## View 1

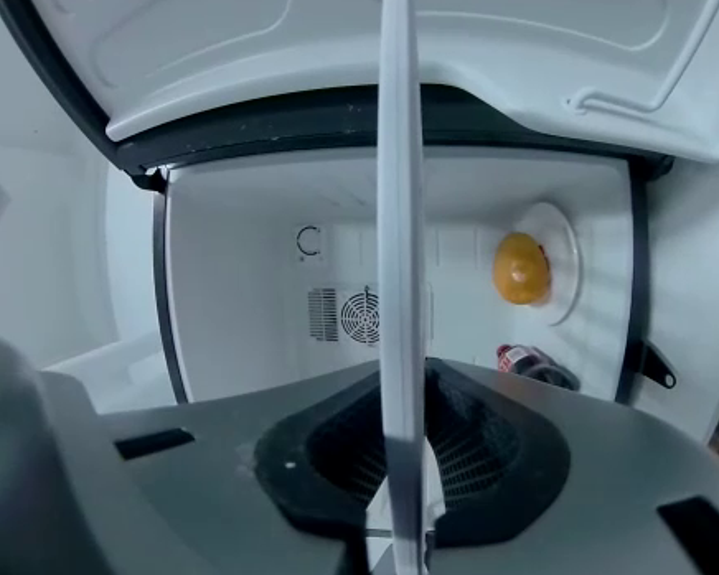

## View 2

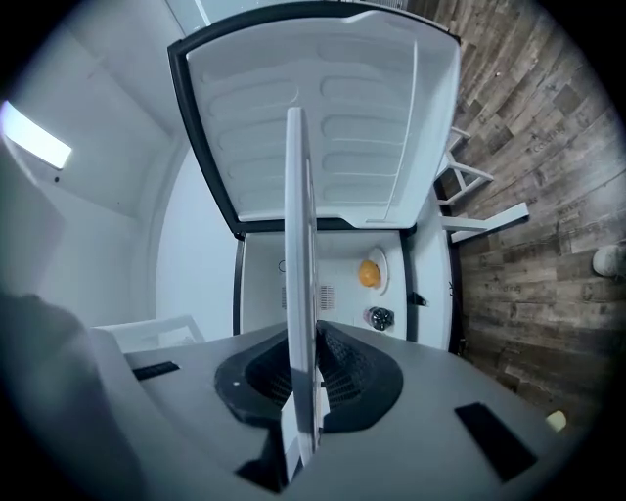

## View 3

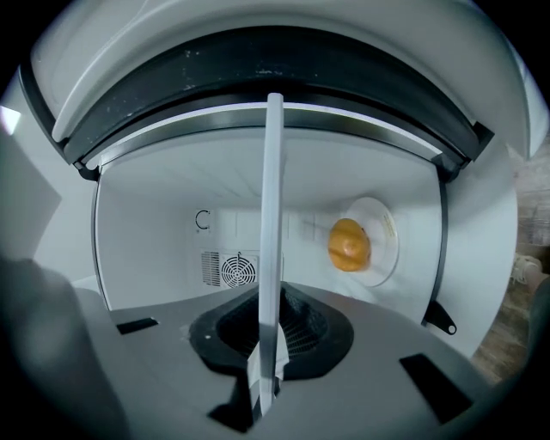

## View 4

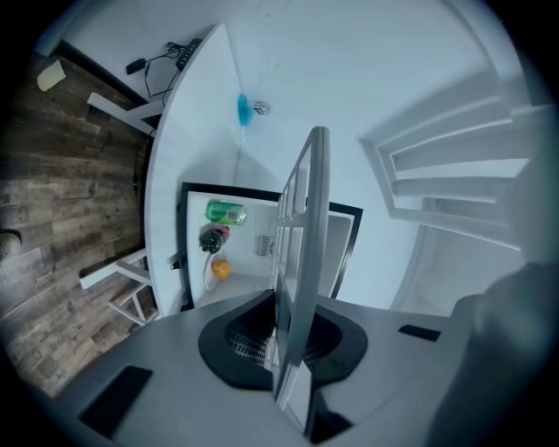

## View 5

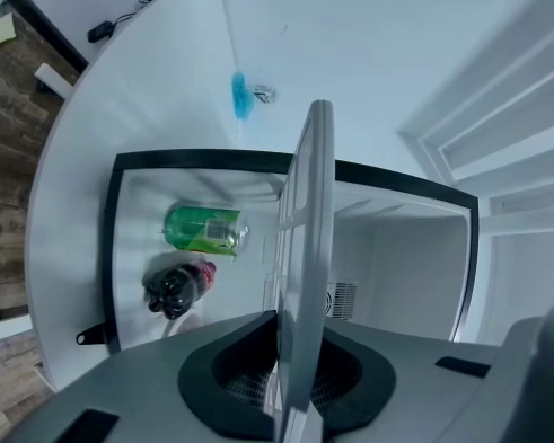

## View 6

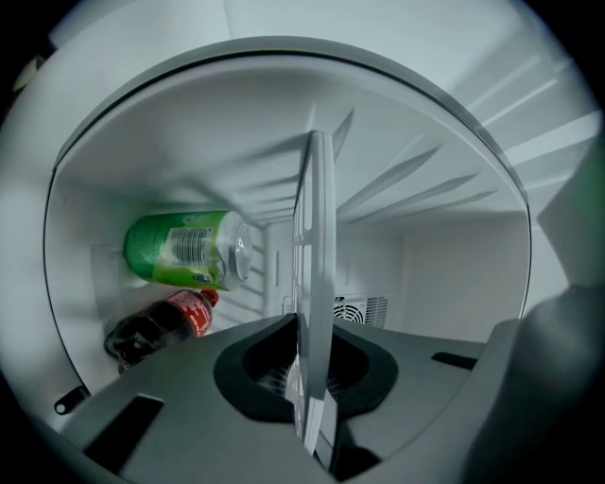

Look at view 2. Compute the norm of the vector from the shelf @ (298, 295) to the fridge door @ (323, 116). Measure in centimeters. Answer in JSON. {"result_cm": 23.3}
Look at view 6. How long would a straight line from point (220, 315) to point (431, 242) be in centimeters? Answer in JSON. {"result_cm": 37.6}
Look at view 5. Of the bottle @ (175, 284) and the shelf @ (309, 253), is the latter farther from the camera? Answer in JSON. {"result": false}
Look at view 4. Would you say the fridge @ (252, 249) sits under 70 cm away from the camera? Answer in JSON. {"result": true}
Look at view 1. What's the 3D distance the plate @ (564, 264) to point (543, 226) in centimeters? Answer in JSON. {"result_cm": 5.7}
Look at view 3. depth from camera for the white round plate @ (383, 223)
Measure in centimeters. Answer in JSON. {"result_cm": 15.8}
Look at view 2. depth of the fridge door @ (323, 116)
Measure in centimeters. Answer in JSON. {"result_cm": 16.7}
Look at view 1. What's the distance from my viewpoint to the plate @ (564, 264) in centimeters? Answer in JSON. {"result_cm": 20.6}
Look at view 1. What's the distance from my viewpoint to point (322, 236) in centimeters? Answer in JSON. {"result_cm": 40.4}
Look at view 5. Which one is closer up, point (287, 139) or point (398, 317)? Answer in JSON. {"result": "point (398, 317)"}
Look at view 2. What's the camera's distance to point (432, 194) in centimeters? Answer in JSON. {"result_cm": 27.7}
